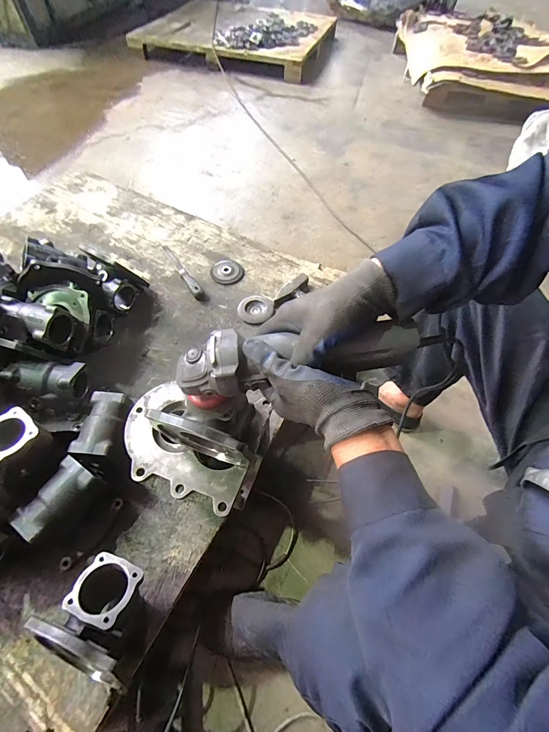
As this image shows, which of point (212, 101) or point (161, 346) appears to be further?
point (212, 101)

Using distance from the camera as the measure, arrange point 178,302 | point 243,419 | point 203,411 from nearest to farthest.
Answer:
point 203,411, point 243,419, point 178,302

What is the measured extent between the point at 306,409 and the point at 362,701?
214mm

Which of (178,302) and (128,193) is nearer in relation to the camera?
(178,302)

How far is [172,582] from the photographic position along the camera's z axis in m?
0.55

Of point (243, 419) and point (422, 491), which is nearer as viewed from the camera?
point (422, 491)

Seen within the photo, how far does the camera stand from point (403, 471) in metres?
0.27

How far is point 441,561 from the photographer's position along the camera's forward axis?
220mm

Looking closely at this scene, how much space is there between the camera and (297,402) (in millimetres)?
307

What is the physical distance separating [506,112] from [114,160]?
2.33 meters

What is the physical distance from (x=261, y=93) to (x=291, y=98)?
226mm

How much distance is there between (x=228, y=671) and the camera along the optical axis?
592mm

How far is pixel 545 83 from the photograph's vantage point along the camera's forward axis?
1.82 m

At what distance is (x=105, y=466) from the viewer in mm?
622

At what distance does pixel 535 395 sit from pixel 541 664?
366 millimetres

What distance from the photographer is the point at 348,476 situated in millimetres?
272

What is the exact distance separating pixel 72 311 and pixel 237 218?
857 millimetres

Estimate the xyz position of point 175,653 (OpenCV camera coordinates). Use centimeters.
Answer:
(-17.7, 51.4, 57.4)

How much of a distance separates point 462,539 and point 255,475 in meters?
0.45

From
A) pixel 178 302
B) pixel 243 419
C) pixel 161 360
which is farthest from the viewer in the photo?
pixel 178 302

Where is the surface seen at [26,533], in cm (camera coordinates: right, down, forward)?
(-38.5, 26.0, 49.8)

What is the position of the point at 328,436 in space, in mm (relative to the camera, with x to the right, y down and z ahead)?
(49, 64, 291)

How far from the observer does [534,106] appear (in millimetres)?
1913
